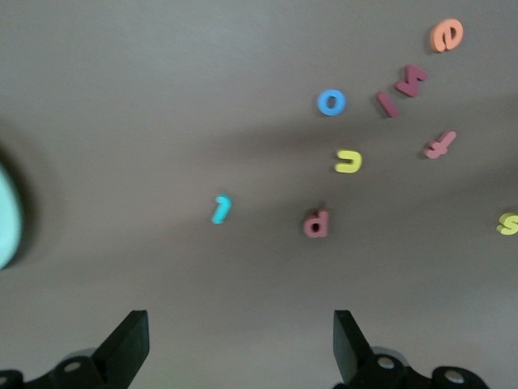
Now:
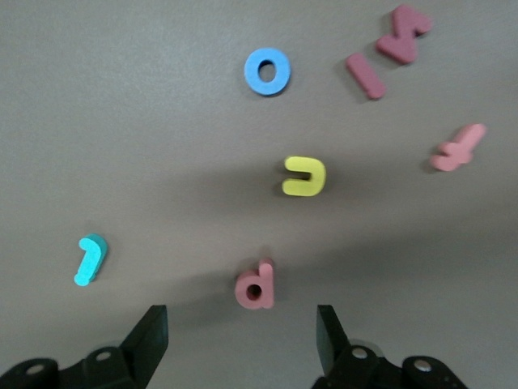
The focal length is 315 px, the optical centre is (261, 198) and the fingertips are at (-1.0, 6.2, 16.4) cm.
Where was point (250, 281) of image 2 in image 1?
[312, 221]
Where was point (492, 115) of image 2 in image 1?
[461, 125]
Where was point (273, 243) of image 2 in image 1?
[327, 199]
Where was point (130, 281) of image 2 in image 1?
[244, 221]
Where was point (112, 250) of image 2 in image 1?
[234, 203]
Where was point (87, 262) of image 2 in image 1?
[220, 210]
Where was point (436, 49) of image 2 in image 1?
[430, 87]
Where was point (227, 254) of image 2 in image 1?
[299, 206]
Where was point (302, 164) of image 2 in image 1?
[348, 154]
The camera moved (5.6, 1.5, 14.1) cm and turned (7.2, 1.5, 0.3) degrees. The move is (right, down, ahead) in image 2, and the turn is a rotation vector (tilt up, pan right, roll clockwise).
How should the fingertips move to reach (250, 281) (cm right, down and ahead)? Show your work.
In image 1: (312, 221)
Lens distortion: small
Without the rotation = (312, 221) rotated by (-7.2, -1.5, -0.3) degrees = (305, 261)
Disparity in x = 305 - 250 = 55 px
Pixels from centre = 305 - 261 = 44 px
Depth = (focal length * move right - pixels from centre * move ahead) / disparity = (315 * 5.6 - 44 * 14.1) / 55 = (1764 - 620.4) / 55 = 1143.6 / 55 = 20.8 cm
Right of the camera = (x - centre x) * depth / focal length = (250 - 261) * 20.8 / 315 = -0.7 cm
Down from the camera = (y - centre y) * depth / focal length = (281 - 198) * 20.8 / 315 = 5.5 cm
From the fingertips = (right, down, depth) - fingertips = (-0.7, 5.5, 20.8) - (-1.0, 6.2, 16.4) = (0.3, -0.7, 4.4) cm
Between the fingers? no
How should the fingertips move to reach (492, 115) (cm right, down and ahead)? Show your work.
In image 1: (461, 125)
Lens distortion: small
Without the rotation = (461, 125) rotated by (-7.2, -1.5, -0.3) degrees = (445, 166)
Disparity in y = 166 - 115 = 51 px
Pixels from centre = 166 - 198 = -32 px
Depth = (focal length * move down - pixels from centre * move ahead) / disparity = (315 * 1.5 - (-32) * 14.1) / 51 = (472.5 - (-451.2)) / 51 = 923.7 / 51 = 18.1 cm
Right of the camera ~ 13.5 cm
Down from the camera ~ -4.8 cm
From the fingertips = (right, down, depth) - fingertips = (13.5, -4.8, 18.1) - (-1.0, 6.2, 16.4) = (14.5, -11.0, 1.7) cm
Between the fingers? no
